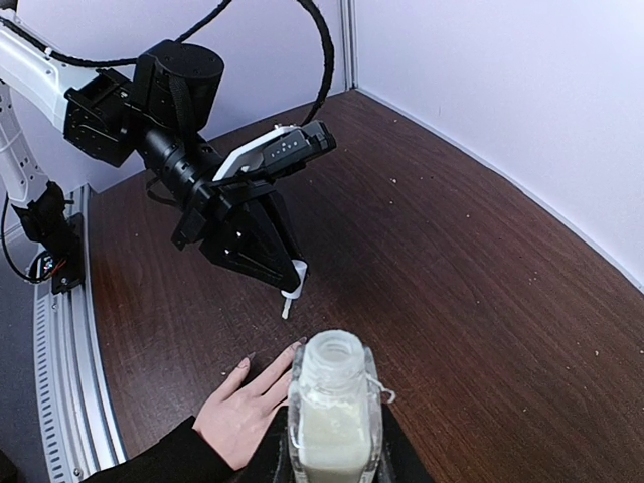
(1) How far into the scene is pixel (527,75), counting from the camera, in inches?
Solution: 17.6in
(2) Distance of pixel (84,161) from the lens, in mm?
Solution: 621mm
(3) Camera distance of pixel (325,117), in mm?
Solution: 732mm
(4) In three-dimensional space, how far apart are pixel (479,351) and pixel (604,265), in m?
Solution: 0.276m
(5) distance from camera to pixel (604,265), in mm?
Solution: 408mm
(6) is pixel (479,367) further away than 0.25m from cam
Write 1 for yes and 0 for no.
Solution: 1
